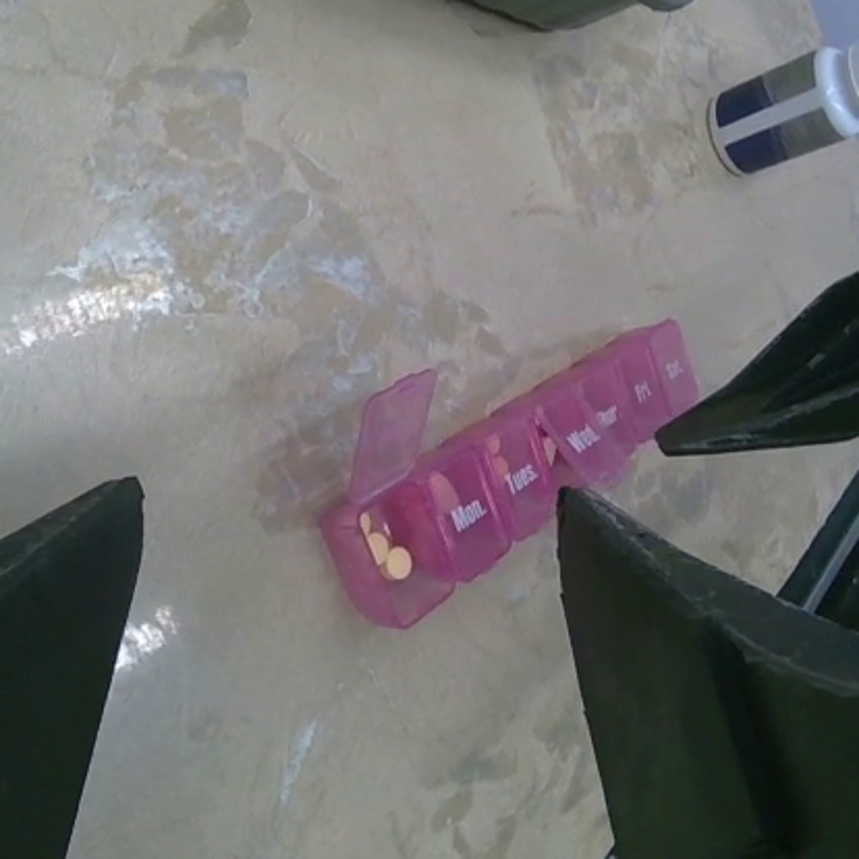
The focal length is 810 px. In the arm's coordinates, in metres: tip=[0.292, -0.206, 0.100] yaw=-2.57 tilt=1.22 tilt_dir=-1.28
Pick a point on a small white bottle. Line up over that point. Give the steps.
Small white bottle: at (804, 100)
Spot straight below the gripper: (158, 535)
Offset right in the picture ≈ 0.310 m
Offset up in the picture ≈ 0.234 m
Picture right, in the arm's axes = (cos(yaw), sin(yaw)) = (cos(-2.57), sin(-2.57)) = (-0.841, -0.541)
Picture up, in the arm's axes = (-sin(yaw), cos(yaw)) = (0.541, -0.841)
Move = offset right × picture right + offset up × picture up = 0.310 × (-0.841, -0.541) + 0.234 × (0.541, -0.841) = (-0.134, -0.365) m
Goal = tip + move = (0.292, -0.206) + (-0.134, -0.365) = (0.158, -0.571) m
Length of the move = √((-0.134)² + (-0.365)²) = 0.389 m
Already lined up (within 0.02 m)? 0.389 ≥ 0.02, so no
